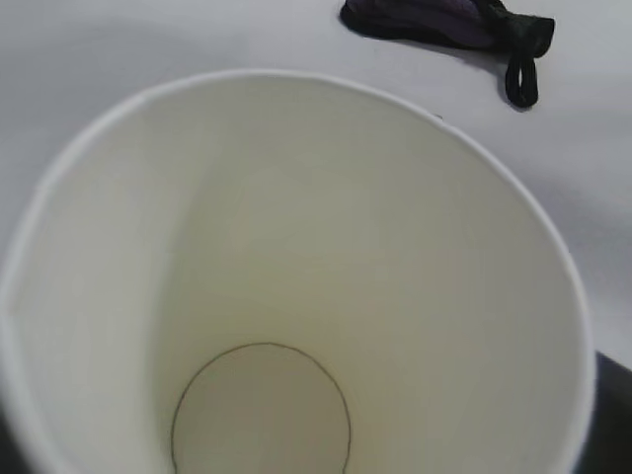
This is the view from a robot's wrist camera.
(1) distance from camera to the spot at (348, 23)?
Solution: 32.4 centimeters
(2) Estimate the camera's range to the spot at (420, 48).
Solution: 32.2 centimeters
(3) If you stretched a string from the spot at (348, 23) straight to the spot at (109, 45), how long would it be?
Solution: 14.3 centimeters
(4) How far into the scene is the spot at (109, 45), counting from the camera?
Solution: 27.7 centimeters
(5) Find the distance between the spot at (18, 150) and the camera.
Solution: 22.5 centimeters
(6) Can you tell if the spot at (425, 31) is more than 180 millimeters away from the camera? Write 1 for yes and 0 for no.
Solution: 1
